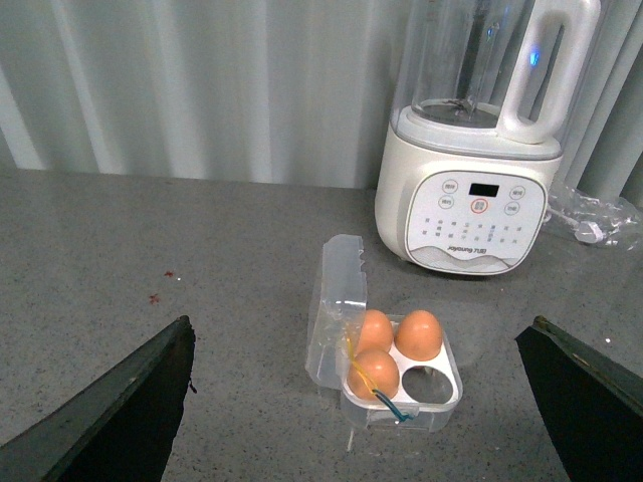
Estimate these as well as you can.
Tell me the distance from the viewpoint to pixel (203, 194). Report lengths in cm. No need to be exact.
The z-distance from the camera to pixel (203, 194) is 70 centimetres.
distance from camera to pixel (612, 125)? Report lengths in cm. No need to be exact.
From the lens, pixel (612, 125) is about 65 centimetres away.
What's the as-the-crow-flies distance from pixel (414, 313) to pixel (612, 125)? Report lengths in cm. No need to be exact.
The segment joining pixel (414, 313) and pixel (612, 125) has a length of 55 centimetres.
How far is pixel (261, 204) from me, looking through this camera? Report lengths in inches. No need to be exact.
From the lens, pixel (261, 204) is about 27 inches away.
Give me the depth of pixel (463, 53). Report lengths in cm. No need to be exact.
Seen from the camera, pixel (463, 53) lies at a depth of 50 centimetres.
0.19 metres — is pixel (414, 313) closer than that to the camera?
No.
